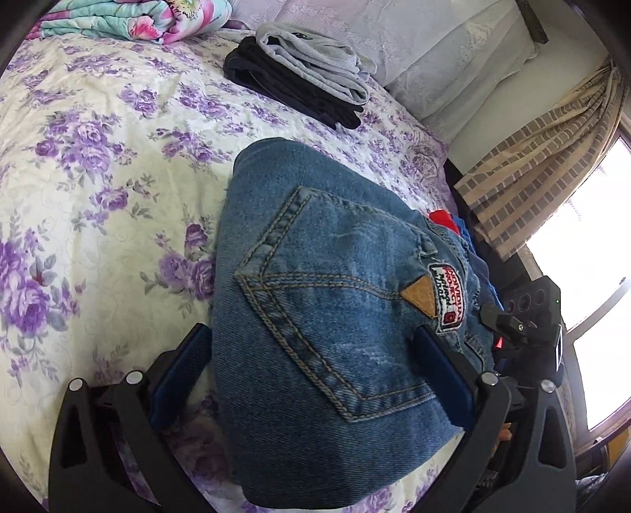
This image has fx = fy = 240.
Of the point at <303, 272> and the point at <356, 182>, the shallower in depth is the point at <303, 272>.
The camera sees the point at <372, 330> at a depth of 0.090 m.
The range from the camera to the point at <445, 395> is 0.070 m.
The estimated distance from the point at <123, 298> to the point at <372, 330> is 0.106 m.
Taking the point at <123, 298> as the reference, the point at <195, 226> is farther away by 0.046 m.
